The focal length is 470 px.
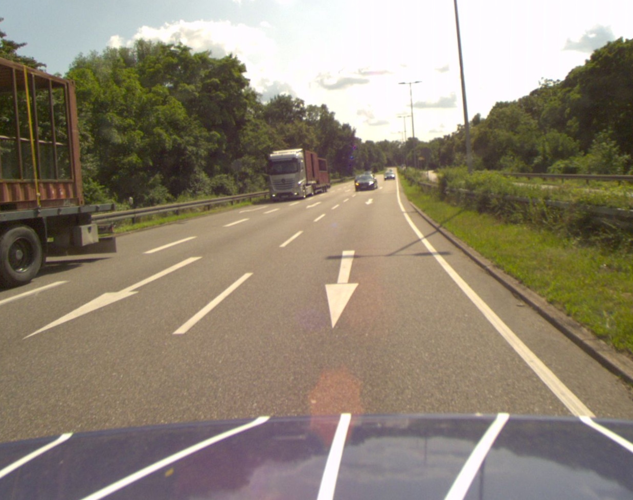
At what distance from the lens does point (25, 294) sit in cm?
843

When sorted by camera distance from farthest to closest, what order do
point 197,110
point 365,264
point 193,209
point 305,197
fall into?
point 197,110 → point 305,197 → point 193,209 → point 365,264

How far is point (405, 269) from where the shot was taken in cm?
821

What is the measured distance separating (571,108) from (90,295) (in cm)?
6652

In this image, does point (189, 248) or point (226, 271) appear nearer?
point (226, 271)

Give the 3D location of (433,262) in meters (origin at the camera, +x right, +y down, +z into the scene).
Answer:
(2.24, 0.21, 8.76)

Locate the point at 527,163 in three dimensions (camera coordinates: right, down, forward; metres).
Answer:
(24.29, -9.85, 50.86)

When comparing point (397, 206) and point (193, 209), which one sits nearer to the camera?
point (397, 206)

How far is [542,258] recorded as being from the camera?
7.40 meters

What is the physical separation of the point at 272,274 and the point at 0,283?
427 cm

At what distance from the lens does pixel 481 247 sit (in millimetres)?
8775

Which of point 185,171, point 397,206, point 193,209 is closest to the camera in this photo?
point 397,206

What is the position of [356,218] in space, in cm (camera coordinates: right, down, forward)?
(160, -123, 1775)

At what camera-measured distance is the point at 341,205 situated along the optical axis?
1015 inches

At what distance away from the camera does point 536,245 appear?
8.39 m

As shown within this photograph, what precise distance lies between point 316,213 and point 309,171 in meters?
18.0

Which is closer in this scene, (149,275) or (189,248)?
(149,275)

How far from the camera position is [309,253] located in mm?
10380

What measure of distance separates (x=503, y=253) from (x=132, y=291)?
6.27 m

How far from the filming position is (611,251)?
675 centimetres

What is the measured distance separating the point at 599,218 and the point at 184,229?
1500cm

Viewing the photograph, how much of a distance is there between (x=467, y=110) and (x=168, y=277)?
11.9 metres

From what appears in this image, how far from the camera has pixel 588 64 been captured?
59201 millimetres
